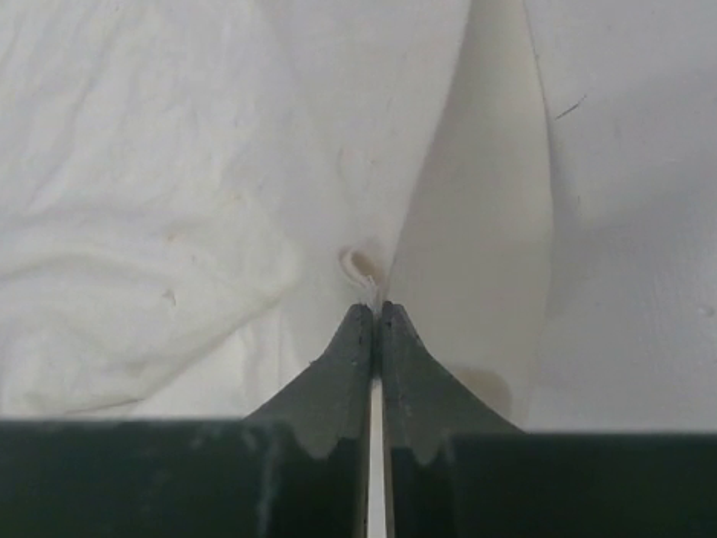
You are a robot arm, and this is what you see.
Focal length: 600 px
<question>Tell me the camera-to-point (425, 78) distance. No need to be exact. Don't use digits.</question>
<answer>twenty-five centimetres</answer>
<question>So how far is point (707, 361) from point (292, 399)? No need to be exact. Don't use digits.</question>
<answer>eighteen centimetres</answer>
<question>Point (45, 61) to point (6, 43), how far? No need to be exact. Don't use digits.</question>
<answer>four centimetres</answer>
